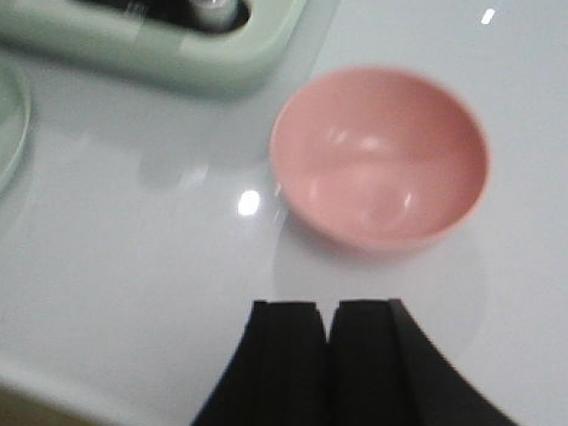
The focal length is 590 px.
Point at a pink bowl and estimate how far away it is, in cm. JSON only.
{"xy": [380, 157], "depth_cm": 40.8}
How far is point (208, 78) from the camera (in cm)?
40.9
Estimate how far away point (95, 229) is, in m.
0.383
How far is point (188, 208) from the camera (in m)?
0.398
